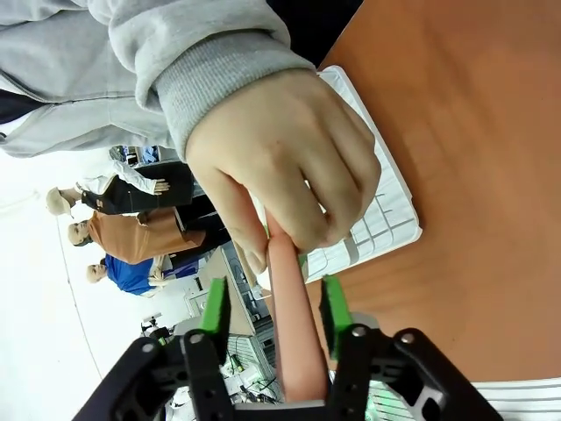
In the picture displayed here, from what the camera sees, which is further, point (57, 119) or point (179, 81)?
point (57, 119)

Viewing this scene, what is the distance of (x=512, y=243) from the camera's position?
12.33 inches

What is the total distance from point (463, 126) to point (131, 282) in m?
2.765

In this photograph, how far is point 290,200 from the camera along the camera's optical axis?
0.181 m

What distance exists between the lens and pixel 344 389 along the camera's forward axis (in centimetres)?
8.6

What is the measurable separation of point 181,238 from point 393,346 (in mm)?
2428

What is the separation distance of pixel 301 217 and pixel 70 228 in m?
2.629

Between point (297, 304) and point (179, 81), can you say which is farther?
point (179, 81)

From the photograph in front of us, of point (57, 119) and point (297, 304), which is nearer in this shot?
point (297, 304)

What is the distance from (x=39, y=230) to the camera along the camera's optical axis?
15.163 ft

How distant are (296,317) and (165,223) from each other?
2316mm

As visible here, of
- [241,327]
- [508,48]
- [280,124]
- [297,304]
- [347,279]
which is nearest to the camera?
[297,304]

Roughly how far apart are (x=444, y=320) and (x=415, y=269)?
0.096 meters

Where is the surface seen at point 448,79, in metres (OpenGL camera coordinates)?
(0.209, 0.171, -0.334)

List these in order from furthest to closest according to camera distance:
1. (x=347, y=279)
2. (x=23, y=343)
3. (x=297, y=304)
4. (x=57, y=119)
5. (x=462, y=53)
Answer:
(x=23, y=343)
(x=347, y=279)
(x=57, y=119)
(x=462, y=53)
(x=297, y=304)

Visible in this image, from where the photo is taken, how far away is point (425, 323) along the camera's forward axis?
0.471 meters

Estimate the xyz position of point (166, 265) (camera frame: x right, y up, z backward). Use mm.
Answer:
(-1041, -442, -2734)

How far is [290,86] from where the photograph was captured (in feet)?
0.594

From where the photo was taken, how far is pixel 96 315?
4650 millimetres

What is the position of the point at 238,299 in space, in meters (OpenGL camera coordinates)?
(-0.269, -0.529, -1.970)

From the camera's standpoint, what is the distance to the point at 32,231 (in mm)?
4540

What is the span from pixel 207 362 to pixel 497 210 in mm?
371

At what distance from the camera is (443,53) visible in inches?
12.78
